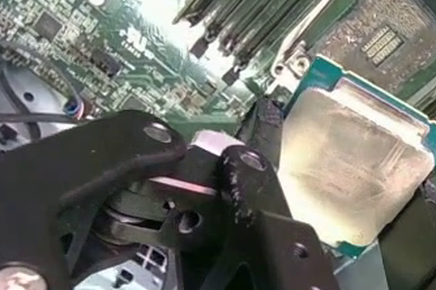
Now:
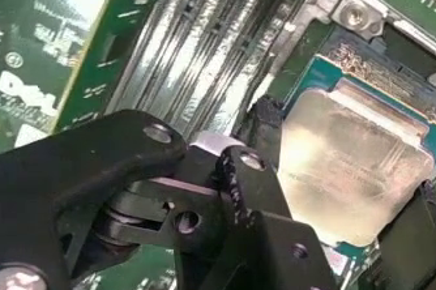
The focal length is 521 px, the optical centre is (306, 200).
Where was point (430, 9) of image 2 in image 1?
out of view
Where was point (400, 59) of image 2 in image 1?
out of view
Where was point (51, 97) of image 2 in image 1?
out of view
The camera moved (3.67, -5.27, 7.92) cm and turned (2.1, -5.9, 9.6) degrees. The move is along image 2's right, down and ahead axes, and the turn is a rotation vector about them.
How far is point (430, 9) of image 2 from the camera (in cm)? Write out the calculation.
Same point in image 1: out of view, so can't triangulate
Depth ~ 16.3 cm
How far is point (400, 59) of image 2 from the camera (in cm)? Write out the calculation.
Same point in image 1: out of view, so can't triangulate
Depth ~ 17.1 cm
